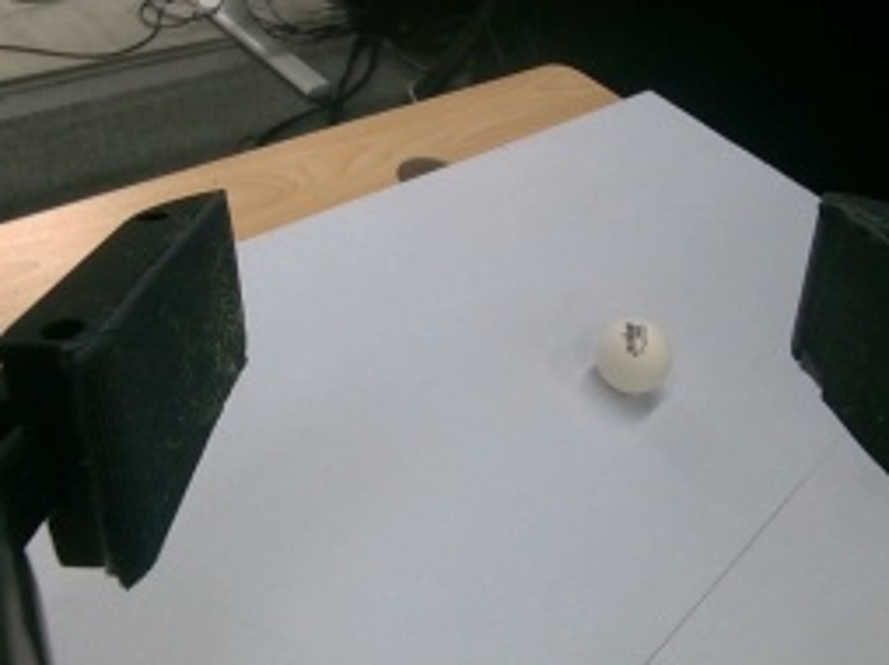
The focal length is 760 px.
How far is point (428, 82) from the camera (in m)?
1.706
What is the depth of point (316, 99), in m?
1.859
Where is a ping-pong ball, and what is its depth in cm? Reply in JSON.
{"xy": [635, 351], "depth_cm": 38.5}
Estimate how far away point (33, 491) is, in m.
0.072
